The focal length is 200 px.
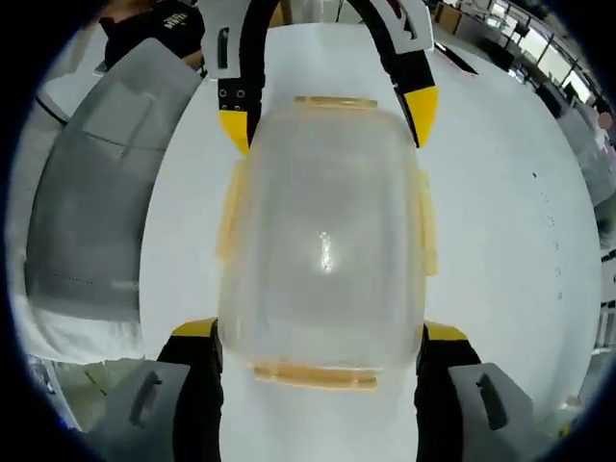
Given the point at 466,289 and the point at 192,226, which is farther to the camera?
the point at 192,226

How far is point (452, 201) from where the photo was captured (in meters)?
0.177

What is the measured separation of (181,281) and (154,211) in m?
0.102

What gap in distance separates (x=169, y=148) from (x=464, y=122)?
1.413ft

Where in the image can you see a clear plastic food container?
(322, 241)

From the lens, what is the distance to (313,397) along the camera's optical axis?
0.140 meters

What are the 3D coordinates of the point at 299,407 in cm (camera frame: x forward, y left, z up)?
(13.7, 1.4, -16.0)

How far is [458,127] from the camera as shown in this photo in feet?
0.666

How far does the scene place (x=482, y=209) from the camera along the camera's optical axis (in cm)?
17.3

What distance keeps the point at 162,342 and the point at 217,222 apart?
0.504 ft

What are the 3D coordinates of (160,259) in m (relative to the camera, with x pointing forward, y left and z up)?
(0.178, 0.173, -0.028)

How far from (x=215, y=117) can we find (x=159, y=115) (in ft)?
0.440

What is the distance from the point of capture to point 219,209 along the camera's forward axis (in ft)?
0.615

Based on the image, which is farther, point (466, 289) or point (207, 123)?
point (207, 123)

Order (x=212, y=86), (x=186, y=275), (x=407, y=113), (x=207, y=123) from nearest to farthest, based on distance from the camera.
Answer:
1. (x=407, y=113)
2. (x=186, y=275)
3. (x=207, y=123)
4. (x=212, y=86)

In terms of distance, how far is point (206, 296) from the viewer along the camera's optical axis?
0.546 ft

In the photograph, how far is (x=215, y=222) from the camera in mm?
184

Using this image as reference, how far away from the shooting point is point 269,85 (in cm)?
23.5
